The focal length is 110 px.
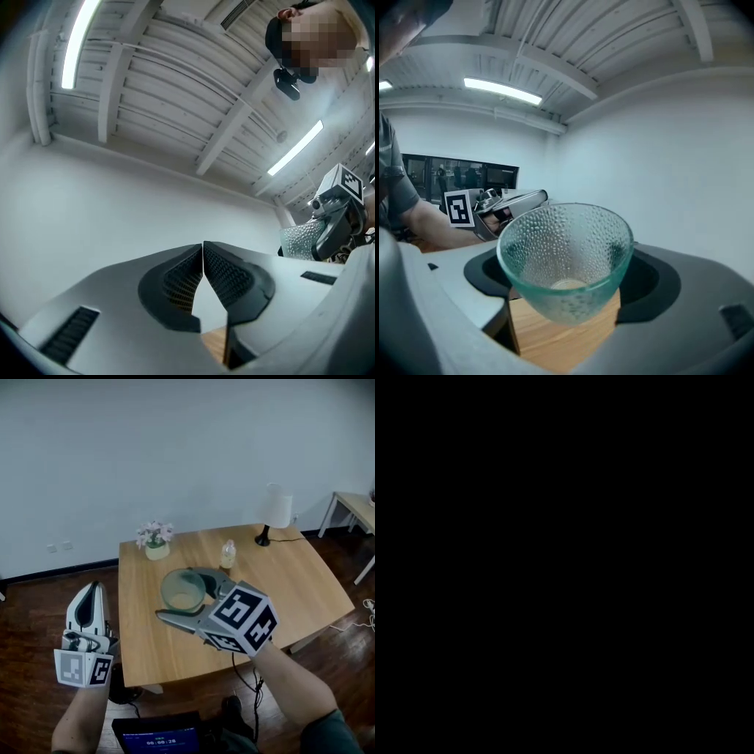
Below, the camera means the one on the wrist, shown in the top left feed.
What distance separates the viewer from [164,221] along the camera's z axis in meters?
1.35

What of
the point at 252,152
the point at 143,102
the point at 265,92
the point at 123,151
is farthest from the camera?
the point at 252,152

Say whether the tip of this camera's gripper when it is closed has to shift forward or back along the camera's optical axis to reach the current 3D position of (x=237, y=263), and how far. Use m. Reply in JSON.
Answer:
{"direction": "back", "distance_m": 0.042}

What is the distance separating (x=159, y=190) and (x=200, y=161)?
84.4cm

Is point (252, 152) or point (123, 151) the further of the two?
point (252, 152)

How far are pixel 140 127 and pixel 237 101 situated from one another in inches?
59.06

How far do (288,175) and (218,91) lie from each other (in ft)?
9.17

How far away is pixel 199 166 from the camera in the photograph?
1811 mm

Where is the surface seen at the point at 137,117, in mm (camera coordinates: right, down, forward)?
(-792, -1046, 1471)

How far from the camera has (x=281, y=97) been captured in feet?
3.30

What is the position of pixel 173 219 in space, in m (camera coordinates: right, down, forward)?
(-0.188, 0.409, 1.405)

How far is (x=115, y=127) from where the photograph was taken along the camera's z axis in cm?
155.1

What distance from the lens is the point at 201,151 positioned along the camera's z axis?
1.90m

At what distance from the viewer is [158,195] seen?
152.6cm

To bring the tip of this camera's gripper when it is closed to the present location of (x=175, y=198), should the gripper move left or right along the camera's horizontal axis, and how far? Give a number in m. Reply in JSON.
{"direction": "left", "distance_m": 0.202}

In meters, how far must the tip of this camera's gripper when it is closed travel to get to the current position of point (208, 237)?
1.50

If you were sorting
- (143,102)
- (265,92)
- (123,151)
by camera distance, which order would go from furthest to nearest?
(123,151), (143,102), (265,92)

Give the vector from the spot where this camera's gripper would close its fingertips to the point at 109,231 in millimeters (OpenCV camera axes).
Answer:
(-849, 408, 914)

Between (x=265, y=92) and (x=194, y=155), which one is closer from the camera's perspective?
(x=265, y=92)

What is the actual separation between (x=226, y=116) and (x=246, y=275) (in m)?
1.79

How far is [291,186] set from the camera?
2.61 meters

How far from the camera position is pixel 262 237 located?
71.85 inches

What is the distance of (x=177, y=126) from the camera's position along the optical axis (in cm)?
157.4

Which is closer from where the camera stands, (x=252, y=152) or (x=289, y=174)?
(x=252, y=152)

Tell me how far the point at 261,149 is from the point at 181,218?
1910mm

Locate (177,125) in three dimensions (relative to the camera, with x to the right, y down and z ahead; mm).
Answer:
(-172, -944, 1565)

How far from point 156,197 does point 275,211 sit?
3414 millimetres
